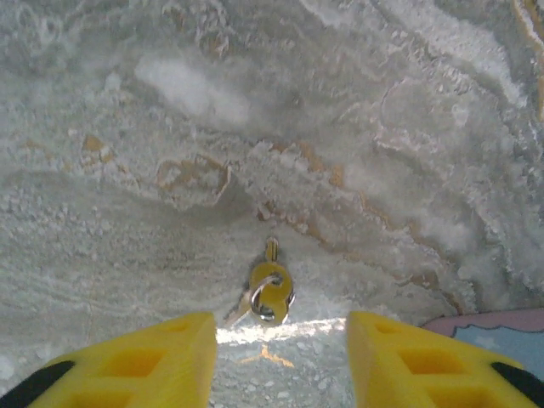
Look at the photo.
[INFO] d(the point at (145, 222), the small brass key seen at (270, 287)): 4.6cm
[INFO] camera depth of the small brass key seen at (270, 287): 11.3cm
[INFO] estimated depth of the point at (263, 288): 11.3cm
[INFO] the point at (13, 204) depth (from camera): 10.2cm
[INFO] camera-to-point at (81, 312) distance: 11.3cm
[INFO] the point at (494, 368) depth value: 6.1cm
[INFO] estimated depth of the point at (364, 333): 7.6cm
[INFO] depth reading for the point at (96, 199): 10.3cm
